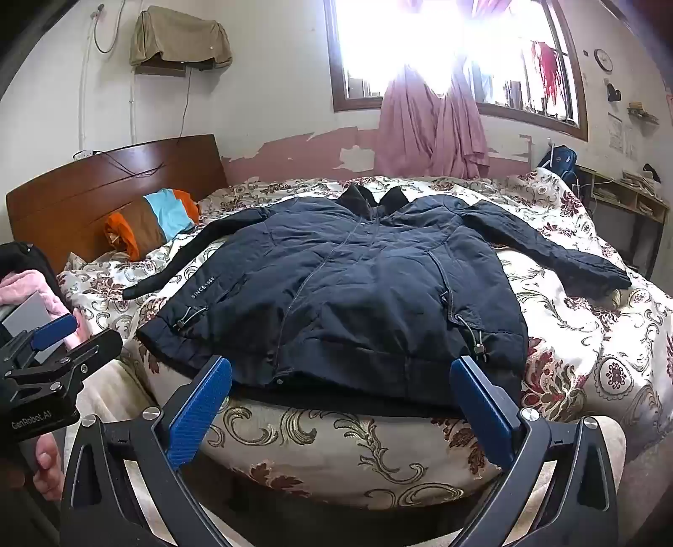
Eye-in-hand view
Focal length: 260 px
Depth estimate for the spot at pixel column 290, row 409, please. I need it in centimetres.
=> 22.7
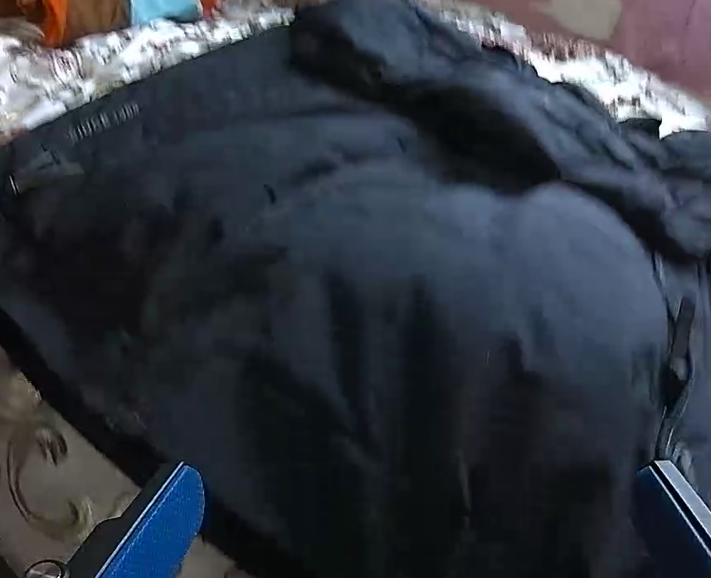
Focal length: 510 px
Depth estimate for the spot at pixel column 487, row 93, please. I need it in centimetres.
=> 34.3
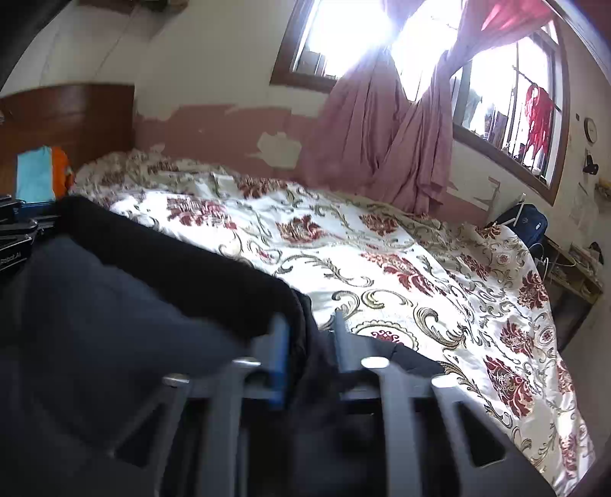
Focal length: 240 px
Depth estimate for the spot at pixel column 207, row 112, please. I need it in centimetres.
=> 94.0
